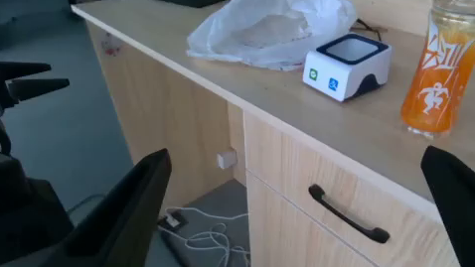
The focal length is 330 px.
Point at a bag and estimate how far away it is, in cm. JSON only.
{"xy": [261, 33], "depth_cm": 77.0}
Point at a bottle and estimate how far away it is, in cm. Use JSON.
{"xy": [462, 17], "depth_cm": 32.6}
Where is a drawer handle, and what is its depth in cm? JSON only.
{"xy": [377, 234], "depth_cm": 41.1}
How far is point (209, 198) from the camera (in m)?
1.734
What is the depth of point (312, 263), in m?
0.619
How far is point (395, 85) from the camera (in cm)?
56.1
